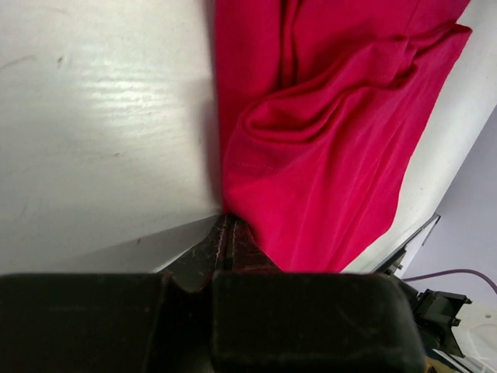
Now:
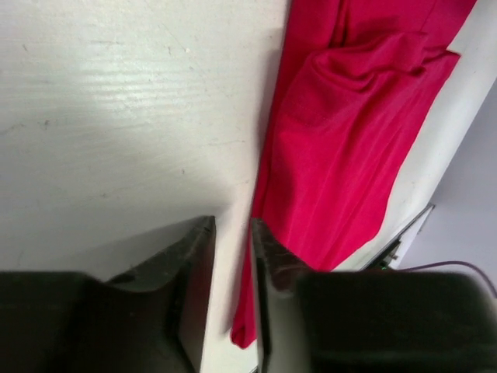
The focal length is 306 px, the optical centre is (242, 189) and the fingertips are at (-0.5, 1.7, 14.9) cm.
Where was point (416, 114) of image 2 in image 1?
[422, 104]
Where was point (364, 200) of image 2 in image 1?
[368, 202]
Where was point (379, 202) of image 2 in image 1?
[389, 198]
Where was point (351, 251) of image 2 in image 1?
[359, 251]
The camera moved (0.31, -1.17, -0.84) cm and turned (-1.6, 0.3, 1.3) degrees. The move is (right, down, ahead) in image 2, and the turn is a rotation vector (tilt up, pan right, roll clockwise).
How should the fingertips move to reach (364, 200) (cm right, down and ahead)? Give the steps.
Match in image 1: (368, 202)
Lens distortion: small
Corrected for the turn = (368, 202) rotated by (1.6, -0.3, -1.3) degrees = (366, 191)
Disparity in y = 191 - 200 = -9 px, too small to triangulate
Estimated depth ≈ 26.8 cm
Right of the camera = (x - centre x) * depth / focal length = (364 - 242) * 26.8 / 306 = 10.7 cm
Down from the camera = (y - centre y) * depth / focal length = (200 - 189) * 26.8 / 306 = 1.0 cm
Offset = (right, down, depth) - fingertips = (10.7, 1.0, 26.8) - (-0.5, 1.7, 14.9) = (11.2, -0.7, 11.9) cm
Would closing now pinch that exact spot? no
